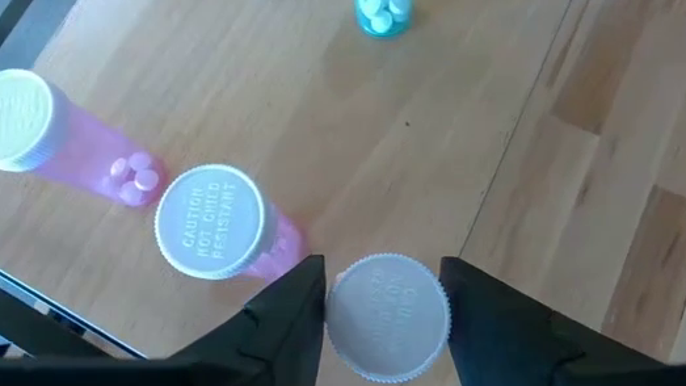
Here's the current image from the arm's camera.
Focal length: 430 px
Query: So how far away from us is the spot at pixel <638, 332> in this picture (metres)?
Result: 0.272
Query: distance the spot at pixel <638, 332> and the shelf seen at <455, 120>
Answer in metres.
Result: 0.223
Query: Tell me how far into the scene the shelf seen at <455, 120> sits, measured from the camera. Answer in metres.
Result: 0.163
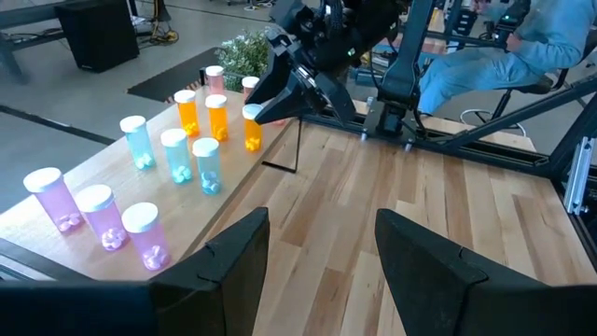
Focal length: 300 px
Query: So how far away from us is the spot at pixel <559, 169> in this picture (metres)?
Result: 0.650
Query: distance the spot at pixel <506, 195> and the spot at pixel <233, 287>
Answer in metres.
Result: 0.704
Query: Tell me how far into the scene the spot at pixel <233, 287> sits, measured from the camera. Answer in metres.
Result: 0.063
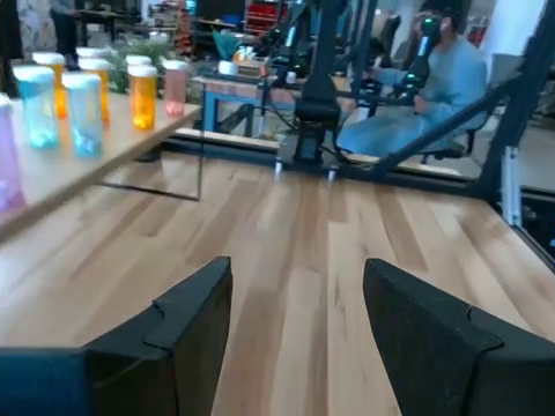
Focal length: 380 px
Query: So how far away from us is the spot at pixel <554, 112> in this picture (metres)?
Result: 4.414
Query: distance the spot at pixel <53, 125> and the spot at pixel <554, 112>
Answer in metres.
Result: 5.450
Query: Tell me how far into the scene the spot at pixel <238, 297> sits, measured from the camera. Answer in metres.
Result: 0.398
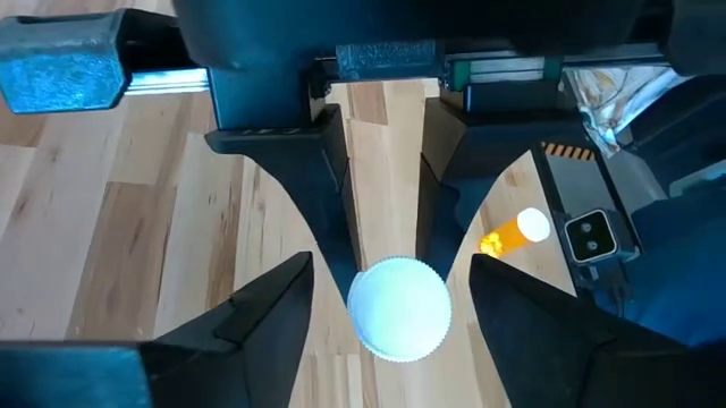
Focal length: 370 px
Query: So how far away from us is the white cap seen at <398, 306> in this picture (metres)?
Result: 0.094
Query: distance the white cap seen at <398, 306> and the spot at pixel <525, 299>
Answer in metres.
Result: 0.031
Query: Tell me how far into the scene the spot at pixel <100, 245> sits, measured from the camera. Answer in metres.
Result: 0.234
